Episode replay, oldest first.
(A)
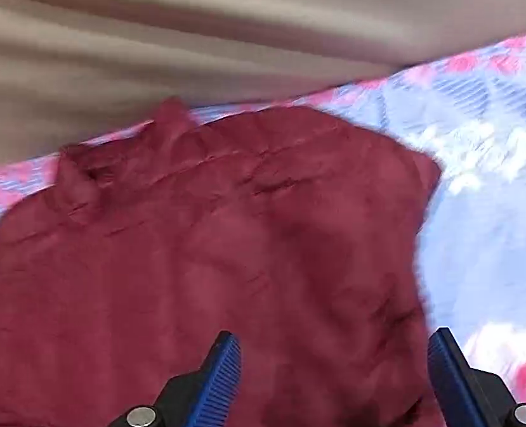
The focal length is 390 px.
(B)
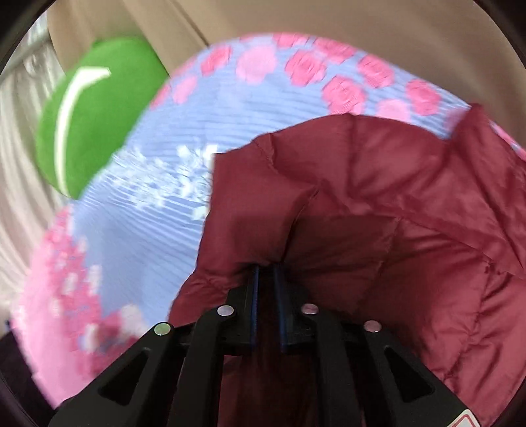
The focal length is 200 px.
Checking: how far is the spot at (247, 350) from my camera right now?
0.06 m
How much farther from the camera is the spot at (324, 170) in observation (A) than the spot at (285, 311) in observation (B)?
0.14 m
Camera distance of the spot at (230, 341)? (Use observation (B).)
0.06 m
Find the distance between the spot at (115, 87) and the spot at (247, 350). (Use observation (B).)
0.32 m
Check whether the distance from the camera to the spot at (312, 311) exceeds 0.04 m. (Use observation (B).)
yes
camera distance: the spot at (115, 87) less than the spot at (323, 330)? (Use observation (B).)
no
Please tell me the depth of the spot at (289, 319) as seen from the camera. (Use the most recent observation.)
0.07 m
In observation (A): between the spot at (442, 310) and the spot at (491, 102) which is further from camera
the spot at (491, 102)
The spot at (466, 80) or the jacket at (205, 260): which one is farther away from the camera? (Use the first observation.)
the spot at (466, 80)
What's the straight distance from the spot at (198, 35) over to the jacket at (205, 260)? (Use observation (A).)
0.16 m
